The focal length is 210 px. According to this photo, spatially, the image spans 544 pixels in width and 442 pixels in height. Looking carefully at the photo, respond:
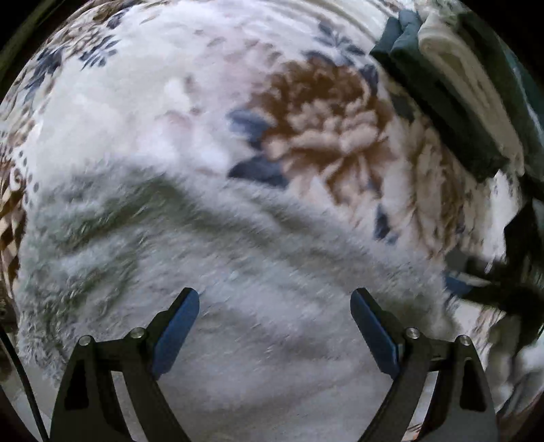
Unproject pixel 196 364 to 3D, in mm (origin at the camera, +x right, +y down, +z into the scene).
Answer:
(-61, 110, 132)

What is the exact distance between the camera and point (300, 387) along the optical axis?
0.157 metres

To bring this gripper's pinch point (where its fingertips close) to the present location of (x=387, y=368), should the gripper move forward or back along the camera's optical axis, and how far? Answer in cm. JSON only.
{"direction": "back", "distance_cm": 7.4}

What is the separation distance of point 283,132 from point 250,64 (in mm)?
77

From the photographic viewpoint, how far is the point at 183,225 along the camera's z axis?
138 mm

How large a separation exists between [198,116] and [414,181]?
210mm

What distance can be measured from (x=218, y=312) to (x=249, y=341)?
1.39 inches

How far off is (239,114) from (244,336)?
0.571ft

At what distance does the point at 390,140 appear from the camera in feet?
0.548

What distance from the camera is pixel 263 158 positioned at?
0.144 m

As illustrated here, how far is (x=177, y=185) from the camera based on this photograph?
12.8 cm

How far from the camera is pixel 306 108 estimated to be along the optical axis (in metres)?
0.151

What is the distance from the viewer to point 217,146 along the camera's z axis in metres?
0.137

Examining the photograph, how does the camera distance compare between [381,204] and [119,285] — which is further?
[381,204]

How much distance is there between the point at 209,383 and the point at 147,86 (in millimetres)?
263

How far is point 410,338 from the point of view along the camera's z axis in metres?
0.058

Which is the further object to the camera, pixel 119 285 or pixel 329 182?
pixel 329 182

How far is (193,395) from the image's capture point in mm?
122

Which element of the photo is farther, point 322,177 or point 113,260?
point 322,177

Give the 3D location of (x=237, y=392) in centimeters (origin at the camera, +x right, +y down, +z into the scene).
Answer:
(-3.1, 14.8, 14.0)

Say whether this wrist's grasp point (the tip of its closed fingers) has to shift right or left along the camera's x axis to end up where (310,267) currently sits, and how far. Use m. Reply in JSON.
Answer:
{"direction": "right", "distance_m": 0.030}

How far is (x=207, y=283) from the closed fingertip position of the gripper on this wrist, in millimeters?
49

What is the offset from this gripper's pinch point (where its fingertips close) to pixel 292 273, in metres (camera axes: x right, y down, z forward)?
(0.016, -0.001, 0.022)

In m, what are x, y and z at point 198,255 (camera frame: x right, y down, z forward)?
(-0.054, 0.019, 0.142)

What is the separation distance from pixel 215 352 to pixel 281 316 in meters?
0.063
